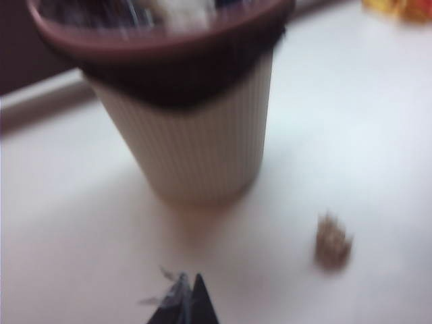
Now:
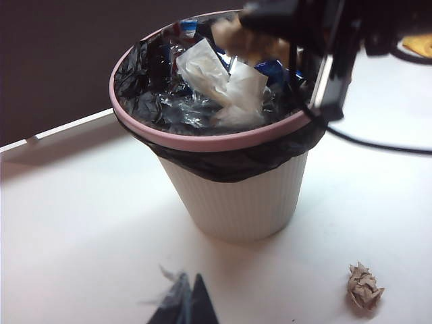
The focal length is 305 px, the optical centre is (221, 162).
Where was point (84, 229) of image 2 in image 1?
[27, 205]
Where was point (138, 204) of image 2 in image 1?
[90, 176]
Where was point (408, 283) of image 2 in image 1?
[378, 230]
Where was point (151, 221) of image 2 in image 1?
[105, 191]
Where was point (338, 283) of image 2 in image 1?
[307, 236]
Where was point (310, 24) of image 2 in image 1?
moved
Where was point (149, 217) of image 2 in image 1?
[103, 188]
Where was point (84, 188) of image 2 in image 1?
[28, 164]
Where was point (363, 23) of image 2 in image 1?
moved
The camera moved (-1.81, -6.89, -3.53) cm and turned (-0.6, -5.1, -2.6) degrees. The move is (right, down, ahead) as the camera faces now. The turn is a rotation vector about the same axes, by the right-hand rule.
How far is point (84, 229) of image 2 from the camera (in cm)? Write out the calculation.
Same point in image 1: (27, 205)
Lens distortion: small
With the camera's turn undone = (27, 205) rotated by (0.6, 5.1, 2.6) degrees = (62, 192)
Disparity in y = 192 - 229 = -37 px
Pixels from centre = 192 - 162 = 30 px
Depth = (focal length * move down - pixels from centre * move ahead) / disparity = (305 * (-6.89) - 30 * (-3.53)) / (-37) = (-2101.45 - (-105.9)) / (-37) = -1995.55 / (-37) = 53.9 cm
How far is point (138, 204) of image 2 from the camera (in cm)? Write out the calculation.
Same point in image 1: (90, 176)
Lens distortion: small
With the camera's turn undone = (90, 176) rotated by (0.6, 5.1, 2.6) degrees = (121, 167)
Disparity in y = 167 - 204 = -37 px
Pixels from centre = 167 - 162 = 5 px
Depth = (focal length * move down - pixels from centre * move ahead) / disparity = (305 * (-6.89) - 5 * (-3.53)) / (-37) = (-2101.45 - (-17.65)) / (-37) = -2083.8 / (-37) = 56.3 cm
